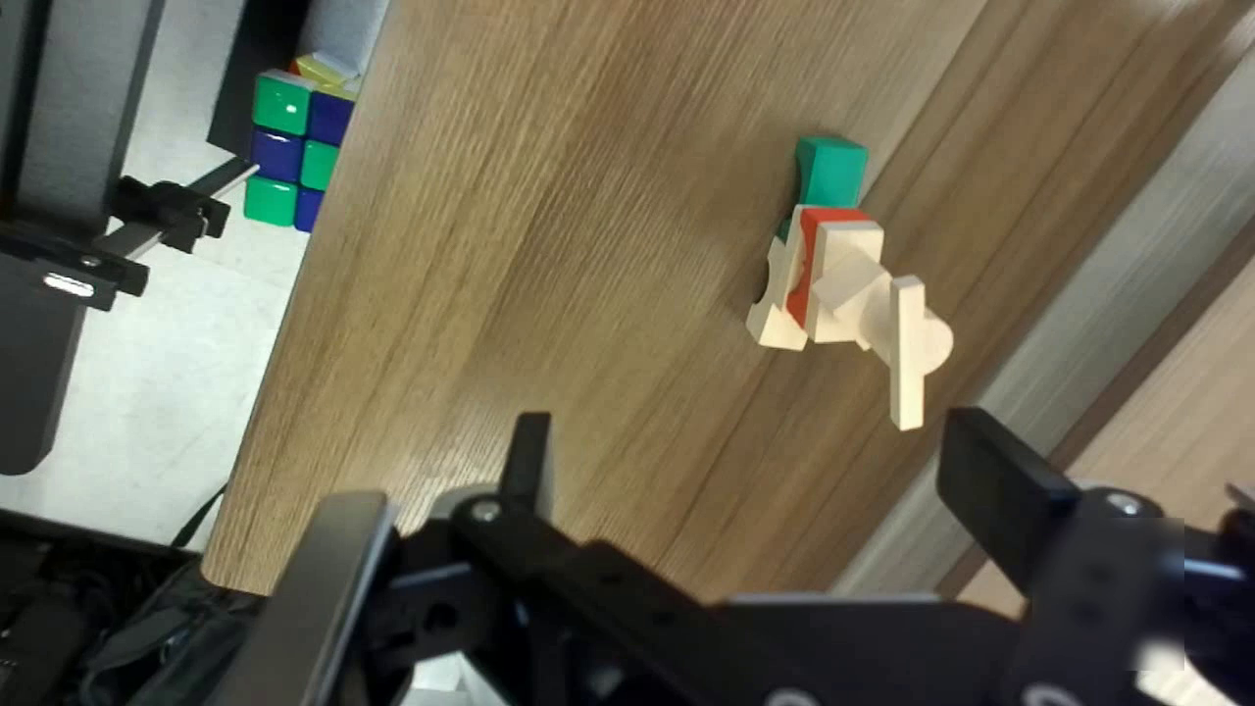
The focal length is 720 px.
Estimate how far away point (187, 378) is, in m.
1.227
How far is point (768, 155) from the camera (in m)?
0.413
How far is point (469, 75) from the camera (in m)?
0.370
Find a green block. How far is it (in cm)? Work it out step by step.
Location: (831, 172)
Endpoints: (796, 170), (864, 173)
Apparent size = √((864 - 796)² + (173 - 170)²) = 68 px
True size ≈ 3.6 cm
Distance = focal length × true size / apparent size = 720 × 3.6 / 68 = 38.1 cm
